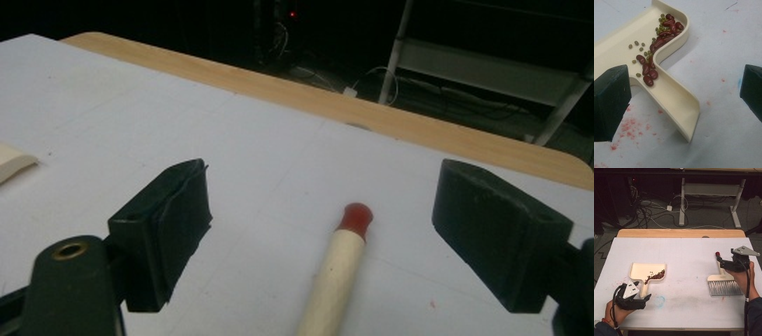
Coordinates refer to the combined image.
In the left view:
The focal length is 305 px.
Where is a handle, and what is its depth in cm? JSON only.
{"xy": [334, 276], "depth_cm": 18.0}
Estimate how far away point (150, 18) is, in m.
1.34
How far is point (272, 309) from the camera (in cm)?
18.5
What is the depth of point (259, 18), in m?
1.58
